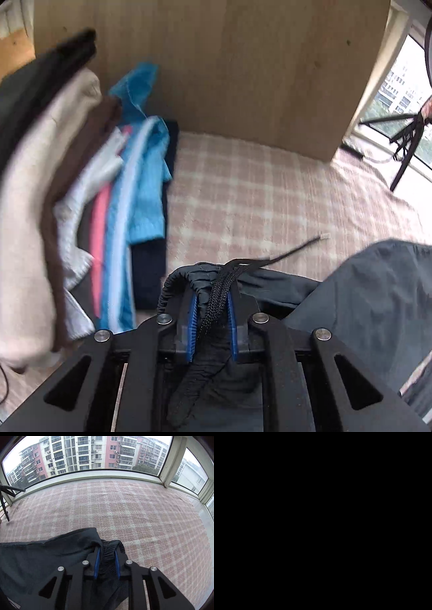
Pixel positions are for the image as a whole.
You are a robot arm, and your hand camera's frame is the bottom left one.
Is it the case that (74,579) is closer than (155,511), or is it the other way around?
(74,579)

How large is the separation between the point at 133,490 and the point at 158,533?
191 mm

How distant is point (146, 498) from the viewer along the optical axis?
278 mm

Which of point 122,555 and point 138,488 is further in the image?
point 138,488

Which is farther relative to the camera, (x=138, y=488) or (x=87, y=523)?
(x=138, y=488)

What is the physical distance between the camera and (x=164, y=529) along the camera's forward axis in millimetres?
216

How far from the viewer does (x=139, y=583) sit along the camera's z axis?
50 millimetres

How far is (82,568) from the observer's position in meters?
0.069

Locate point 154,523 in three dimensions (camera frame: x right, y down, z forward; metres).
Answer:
(0.153, -0.010, 0.226)

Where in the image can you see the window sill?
(93, 476)

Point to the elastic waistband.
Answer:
(108,553)

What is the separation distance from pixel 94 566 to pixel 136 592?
0.158 feet

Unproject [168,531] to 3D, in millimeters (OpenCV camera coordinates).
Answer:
(203, 18, 214)

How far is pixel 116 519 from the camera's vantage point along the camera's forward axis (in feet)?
0.727

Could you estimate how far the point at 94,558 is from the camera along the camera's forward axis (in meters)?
0.089

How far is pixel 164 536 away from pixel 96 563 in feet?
0.734

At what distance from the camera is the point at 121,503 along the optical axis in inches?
9.95

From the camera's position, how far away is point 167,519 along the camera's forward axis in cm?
23.7

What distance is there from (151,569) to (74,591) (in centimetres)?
7.1
